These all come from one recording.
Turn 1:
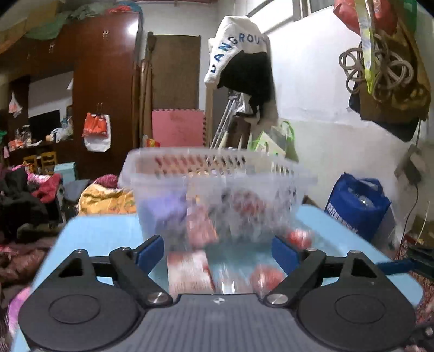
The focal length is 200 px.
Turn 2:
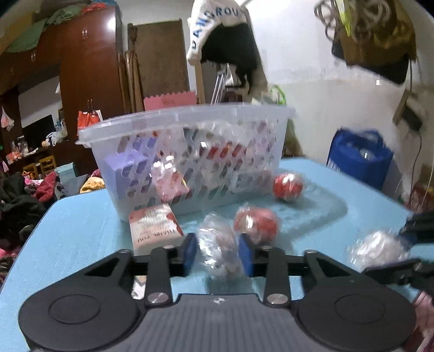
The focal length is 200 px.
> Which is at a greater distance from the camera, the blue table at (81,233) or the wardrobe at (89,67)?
the wardrobe
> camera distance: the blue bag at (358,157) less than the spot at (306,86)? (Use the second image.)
yep
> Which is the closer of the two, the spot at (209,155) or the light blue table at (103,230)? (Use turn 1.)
the light blue table at (103,230)
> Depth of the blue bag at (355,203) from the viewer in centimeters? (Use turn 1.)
~60.2cm
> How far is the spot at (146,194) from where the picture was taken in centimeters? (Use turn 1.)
~21.2cm
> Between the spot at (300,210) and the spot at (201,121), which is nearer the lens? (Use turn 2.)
the spot at (201,121)
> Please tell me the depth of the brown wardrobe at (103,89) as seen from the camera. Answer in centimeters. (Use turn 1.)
~182.0cm
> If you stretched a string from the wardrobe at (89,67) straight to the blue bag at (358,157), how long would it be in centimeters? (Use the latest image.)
~255.8cm
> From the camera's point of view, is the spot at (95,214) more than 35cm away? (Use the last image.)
nope
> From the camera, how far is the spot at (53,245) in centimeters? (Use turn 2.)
~19.9cm
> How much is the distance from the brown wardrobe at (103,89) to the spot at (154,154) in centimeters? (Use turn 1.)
~218.5cm
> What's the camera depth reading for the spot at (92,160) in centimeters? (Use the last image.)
~207.1cm
